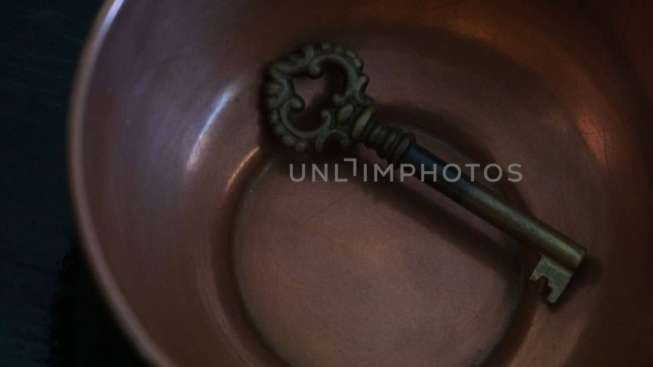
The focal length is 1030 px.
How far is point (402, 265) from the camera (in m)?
0.204
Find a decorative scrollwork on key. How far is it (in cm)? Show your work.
Pixel: (295, 104)
Edges: (272, 132), (360, 58)
Span in the image = √((360 − 272)² + (132 − 58)²) = 115 px
Actual span ≈ 2.3 cm
Distance = focal length × actual span ÷ span in the image = 1030 × 2.3 ÷ 115 = 20.6 cm
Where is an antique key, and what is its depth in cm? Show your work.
Pixel: (399, 152)
Edges: (270, 65), (576, 268)
Span in the image = √((576 − 270)² + (268 − 65)²) = 367 px
Actual span ≈ 7.2 cm
Distance = focal length × actual span ÷ span in the image = 1030 × 7.2 ÷ 367 = 20.2 cm
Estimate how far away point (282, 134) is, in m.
0.205
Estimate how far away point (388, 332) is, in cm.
19.9
